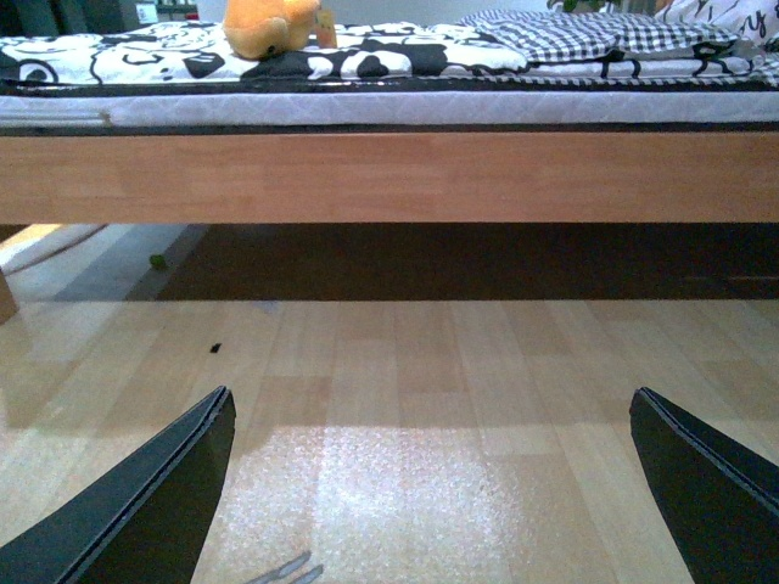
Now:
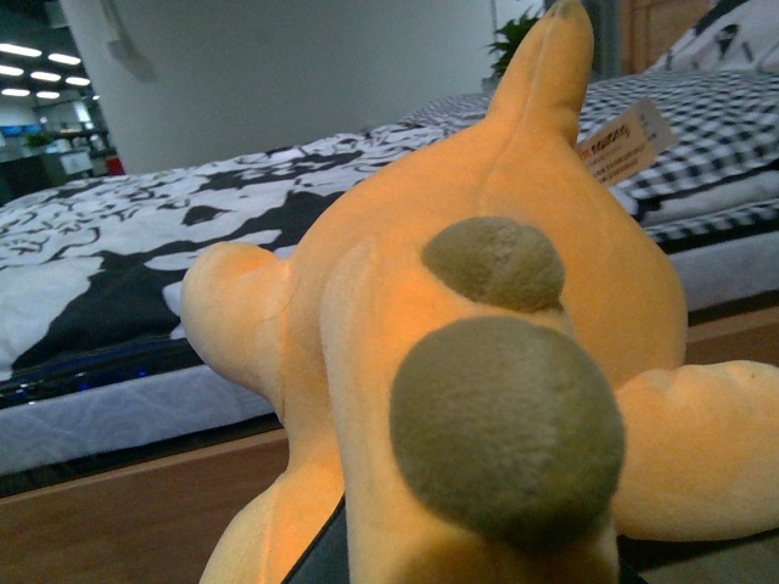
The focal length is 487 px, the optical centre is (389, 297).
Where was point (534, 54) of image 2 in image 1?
out of view
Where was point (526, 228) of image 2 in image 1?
moved
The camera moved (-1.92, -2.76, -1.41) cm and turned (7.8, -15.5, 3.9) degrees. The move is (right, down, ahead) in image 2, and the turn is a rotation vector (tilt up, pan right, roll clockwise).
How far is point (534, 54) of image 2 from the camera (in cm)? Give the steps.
Match in image 1: out of view, so can't triangulate
Estimated depth ~ 16.1 cm
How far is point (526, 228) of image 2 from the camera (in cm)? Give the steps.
Match in image 1: it moved, so can't triangulate
Estimated depth ~ 6.9 cm
